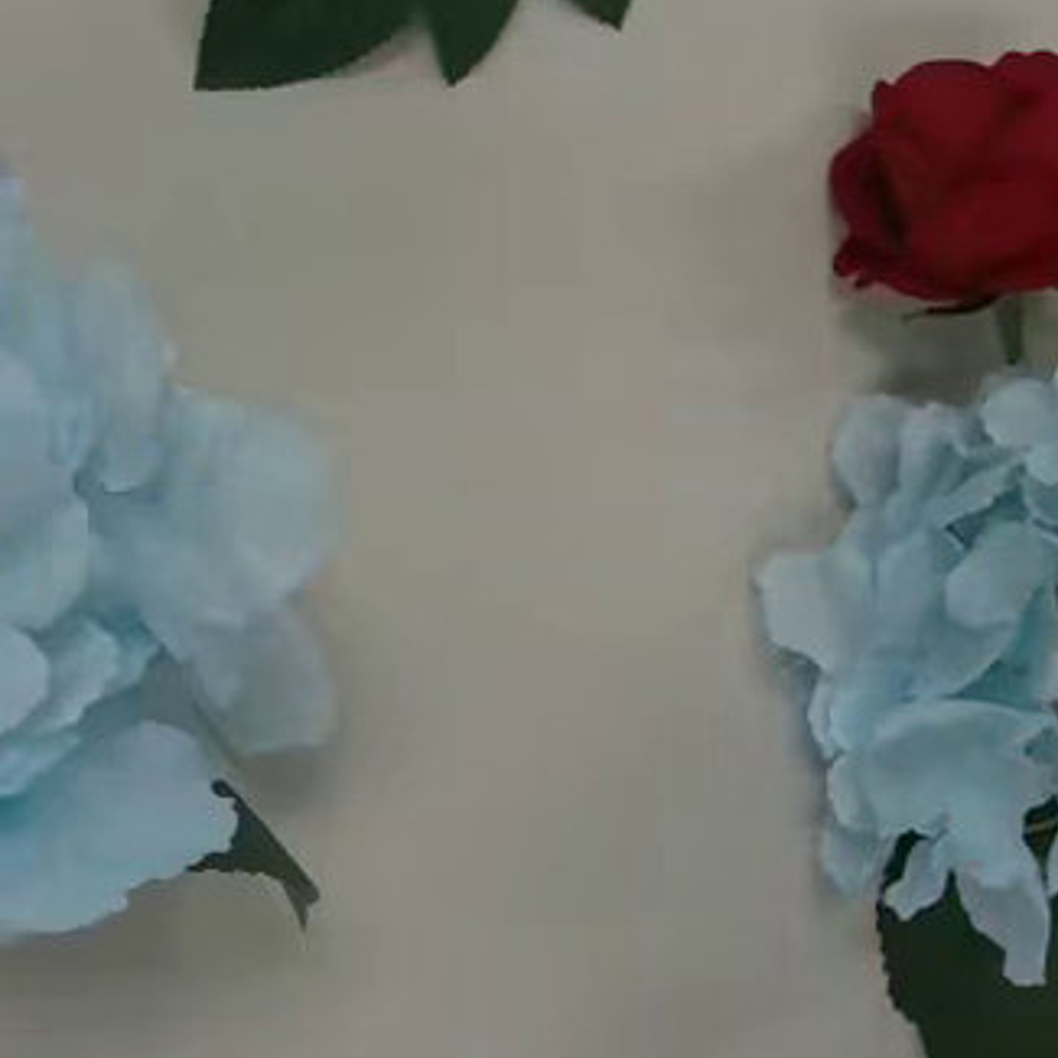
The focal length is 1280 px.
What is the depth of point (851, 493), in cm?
37.0
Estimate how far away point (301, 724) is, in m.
0.26
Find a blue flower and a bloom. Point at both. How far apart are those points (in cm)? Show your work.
Blue flower: at (935, 655), depth ≈ 32.1 cm
Bloom: at (942, 177), depth ≈ 33.2 cm
Difference across the image ≈ 12.4 cm
Depth difference = 33.2 − 32.1 = 1.1 cm
Total distance = √(difference across the image² + depth difference²) = √(12.4² + 1.1²) = 12.4 cm
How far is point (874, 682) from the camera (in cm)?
33.4
